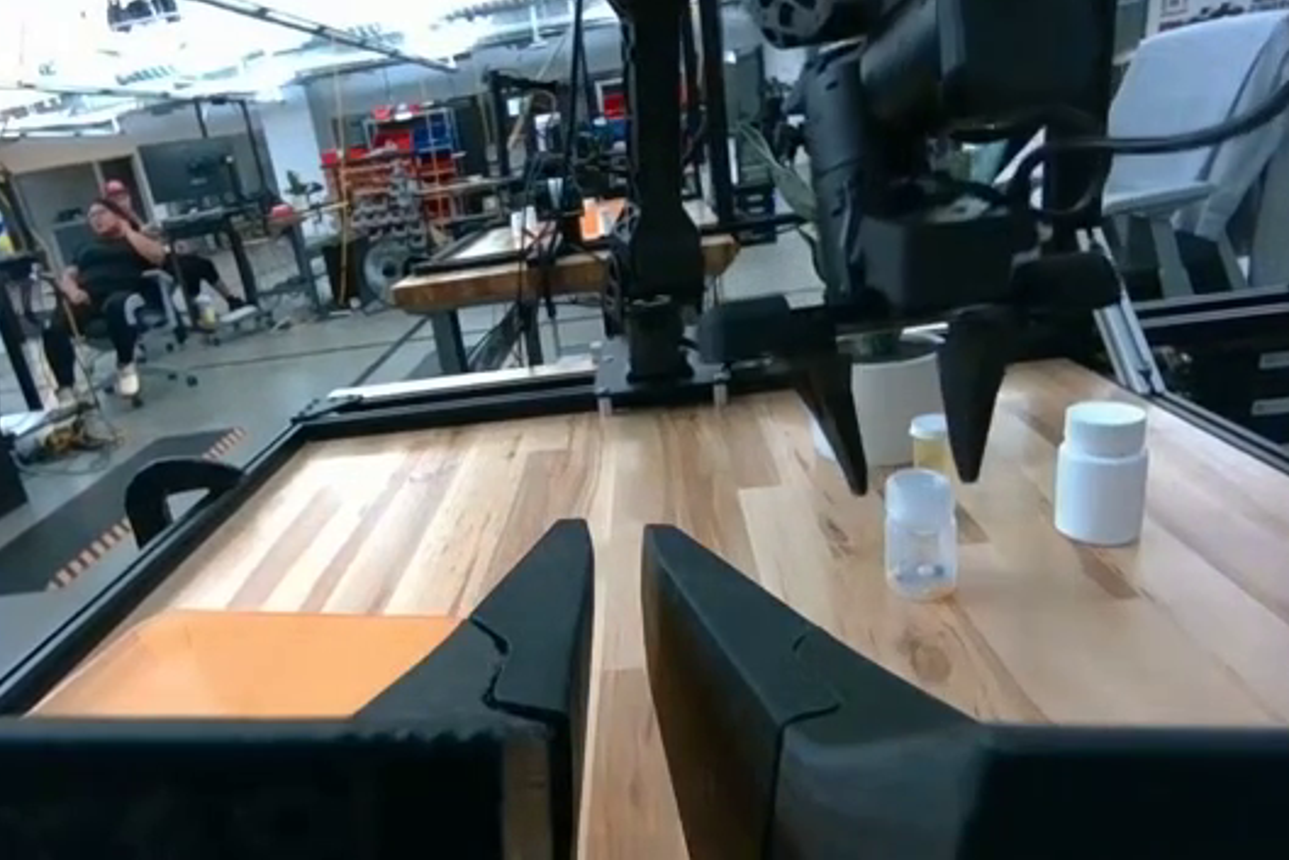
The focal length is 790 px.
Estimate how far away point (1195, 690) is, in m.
0.324
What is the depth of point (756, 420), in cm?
70.0
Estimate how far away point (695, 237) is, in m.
0.691
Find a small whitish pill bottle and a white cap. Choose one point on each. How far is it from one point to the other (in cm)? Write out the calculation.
Small whitish pill bottle: at (922, 503), depth ≈ 39.9 cm
White cap: at (1107, 425), depth ≈ 40.5 cm
Gap across the image ≈ 10.8 cm
Depth gap = 40.5 - 39.9 = 0.6 cm
Straight-line distance = sqrt(gap across the image^2 + depth gap^2) = sqrt(10.8^2 + 0.6^2) = 10.8 cm
